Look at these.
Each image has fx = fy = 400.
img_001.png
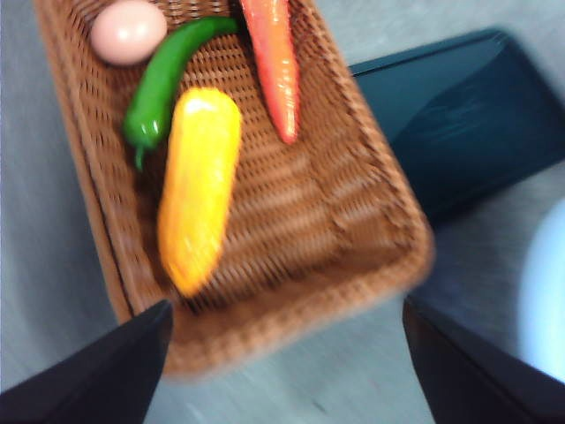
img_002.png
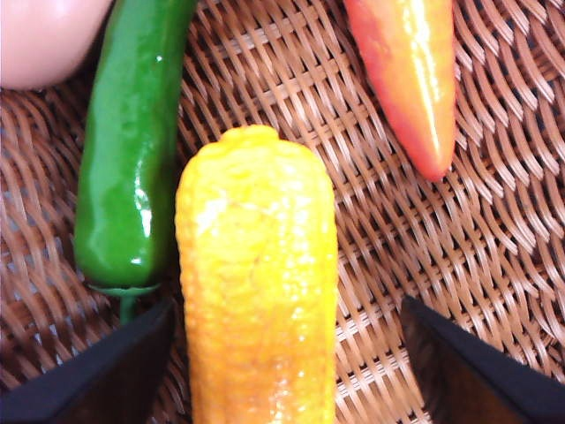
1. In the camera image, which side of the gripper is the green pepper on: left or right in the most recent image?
left
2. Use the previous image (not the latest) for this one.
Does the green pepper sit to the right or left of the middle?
left
